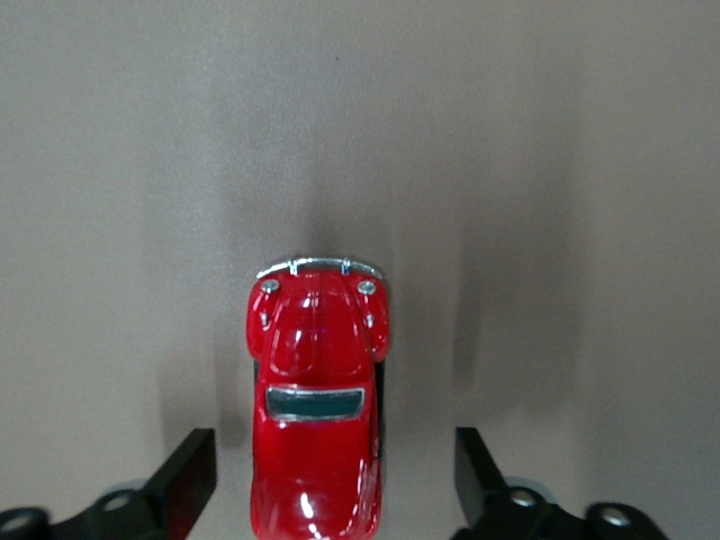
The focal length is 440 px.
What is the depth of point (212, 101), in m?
0.14
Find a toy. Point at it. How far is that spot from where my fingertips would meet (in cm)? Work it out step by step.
Where the fingertips would meet: pixel (336, 439), depth ≈ 16.4 cm
Toy: pixel (318, 332), depth ≈ 12.8 cm
Ahead = object depth - fingertip depth = 12.8 - 16.4 = -3.6 cm
Right of the fingertips ≈ -0.3 cm
Down from the fingertips ≈ -4.5 cm
Distance = √(ahead² + right² + down²) = √((-3.6)² + (-0.3)² + (-4.5)²) = 5.8 cm
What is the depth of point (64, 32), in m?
0.14
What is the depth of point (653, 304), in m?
0.16
